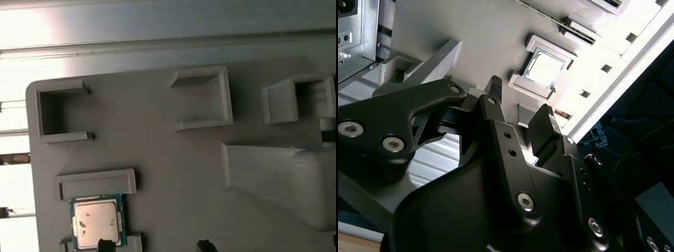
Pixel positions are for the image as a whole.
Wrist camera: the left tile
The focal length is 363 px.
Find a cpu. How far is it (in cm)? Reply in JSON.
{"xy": [98, 224], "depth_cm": 25.3}
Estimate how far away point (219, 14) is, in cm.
28.2
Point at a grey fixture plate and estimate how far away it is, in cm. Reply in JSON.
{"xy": [159, 133], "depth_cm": 27.0}
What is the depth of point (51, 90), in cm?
23.6
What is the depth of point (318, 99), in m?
0.25
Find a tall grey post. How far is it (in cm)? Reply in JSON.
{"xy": [300, 177], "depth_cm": 13.8}
